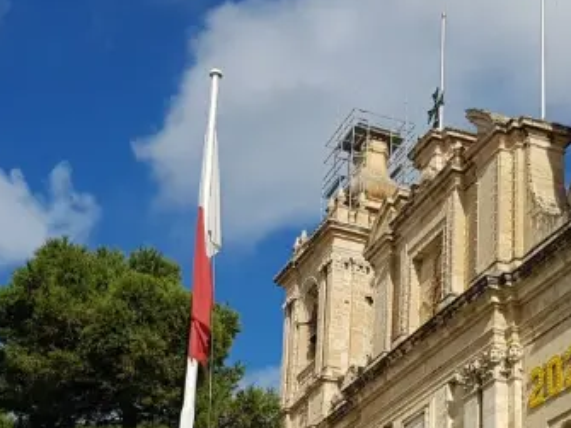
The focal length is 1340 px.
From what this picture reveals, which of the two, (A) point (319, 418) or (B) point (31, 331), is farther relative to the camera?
(A) point (319, 418)

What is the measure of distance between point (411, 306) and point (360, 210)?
324 inches

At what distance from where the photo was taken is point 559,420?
82.0 feet

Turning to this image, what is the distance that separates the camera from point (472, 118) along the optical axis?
30.8m

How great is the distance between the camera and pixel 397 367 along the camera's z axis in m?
32.2

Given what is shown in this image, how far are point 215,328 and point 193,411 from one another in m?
5.35

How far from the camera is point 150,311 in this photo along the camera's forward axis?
1101 inches

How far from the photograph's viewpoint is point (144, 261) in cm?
3049

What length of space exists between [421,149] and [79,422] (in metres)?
11.6

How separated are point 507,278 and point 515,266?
448 mm

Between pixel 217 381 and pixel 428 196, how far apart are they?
721 centimetres

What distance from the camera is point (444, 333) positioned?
29.6 meters

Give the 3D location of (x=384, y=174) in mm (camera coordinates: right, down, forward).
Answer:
(3158, -1238, 42841)

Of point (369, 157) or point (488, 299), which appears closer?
point (488, 299)

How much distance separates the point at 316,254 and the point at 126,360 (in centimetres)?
1486

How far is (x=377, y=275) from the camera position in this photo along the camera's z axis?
35.9m

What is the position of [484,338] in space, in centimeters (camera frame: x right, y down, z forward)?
(416, 259, 2770)

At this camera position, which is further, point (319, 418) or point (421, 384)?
point (319, 418)

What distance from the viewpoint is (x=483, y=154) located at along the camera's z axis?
30.1 meters

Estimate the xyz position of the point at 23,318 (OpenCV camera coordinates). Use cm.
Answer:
(-546, 217, 2791)

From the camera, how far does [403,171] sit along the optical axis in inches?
1670
